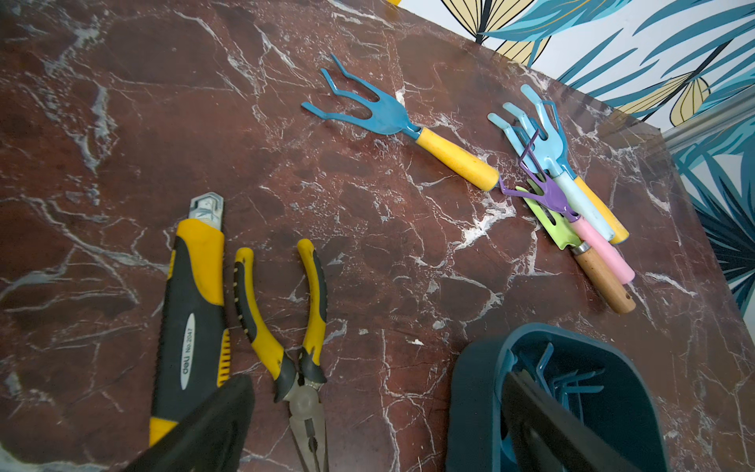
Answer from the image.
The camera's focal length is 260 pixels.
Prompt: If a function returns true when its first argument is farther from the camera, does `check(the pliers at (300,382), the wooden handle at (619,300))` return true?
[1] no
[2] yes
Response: 1

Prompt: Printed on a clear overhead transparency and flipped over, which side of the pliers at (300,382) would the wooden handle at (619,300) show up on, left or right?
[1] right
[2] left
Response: 2

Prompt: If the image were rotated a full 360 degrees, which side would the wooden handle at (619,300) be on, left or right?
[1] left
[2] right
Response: 2

